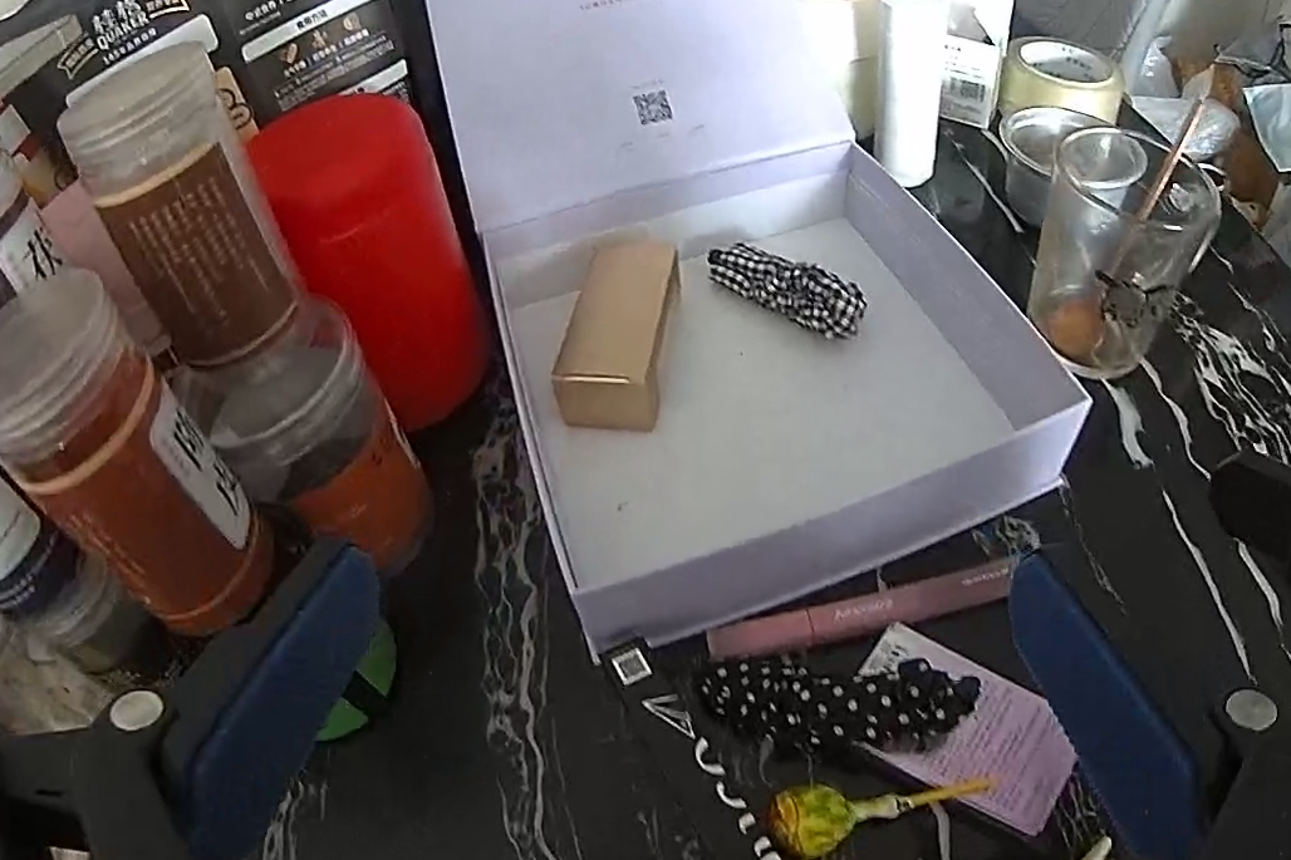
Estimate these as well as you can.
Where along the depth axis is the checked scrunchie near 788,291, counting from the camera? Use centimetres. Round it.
Approximately 40 centimetres
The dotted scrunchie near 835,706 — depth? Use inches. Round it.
Approximately 9 inches
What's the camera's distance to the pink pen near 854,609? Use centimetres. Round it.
Approximately 28 centimetres
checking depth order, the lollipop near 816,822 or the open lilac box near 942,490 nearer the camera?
The lollipop
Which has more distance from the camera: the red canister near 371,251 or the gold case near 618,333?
The gold case
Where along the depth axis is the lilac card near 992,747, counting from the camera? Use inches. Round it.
Approximately 9 inches
